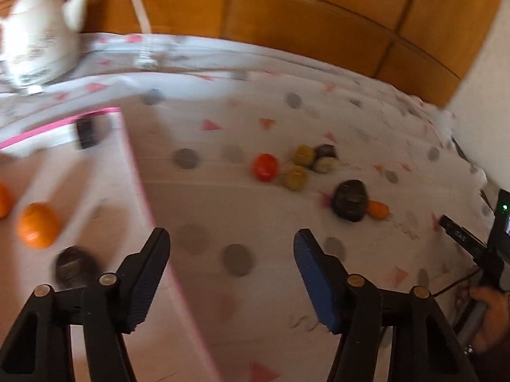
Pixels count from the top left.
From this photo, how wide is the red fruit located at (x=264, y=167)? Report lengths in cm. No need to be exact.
Around 3 centimeters

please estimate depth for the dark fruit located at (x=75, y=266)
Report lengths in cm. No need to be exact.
Around 14 centimeters

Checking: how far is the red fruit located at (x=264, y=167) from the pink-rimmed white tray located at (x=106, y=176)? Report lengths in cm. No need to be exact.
Around 16 centimeters

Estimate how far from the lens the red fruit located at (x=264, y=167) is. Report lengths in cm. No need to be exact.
Around 25 centimeters

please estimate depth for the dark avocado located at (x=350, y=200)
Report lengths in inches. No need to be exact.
Around 9 inches

